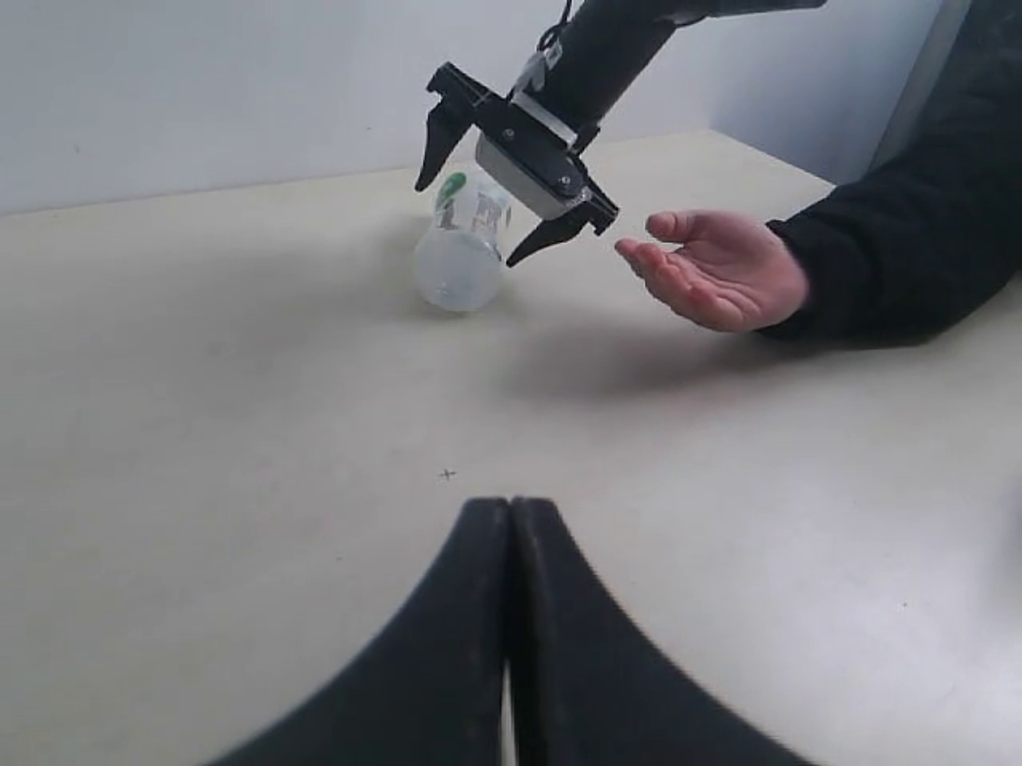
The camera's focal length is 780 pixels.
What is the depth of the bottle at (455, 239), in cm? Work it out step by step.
True size ≈ 5.4 cm
Opposite edges: (422, 236), (499, 244)
Apparent size = √((499 − 422)² + (244 − 236)²) = 77 px
Depth = focal length × true size / apparent size = 780 × 5.4 / 77 = 54.7 cm
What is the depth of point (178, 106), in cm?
61.8
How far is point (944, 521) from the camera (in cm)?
44.9
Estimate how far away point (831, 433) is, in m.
0.51
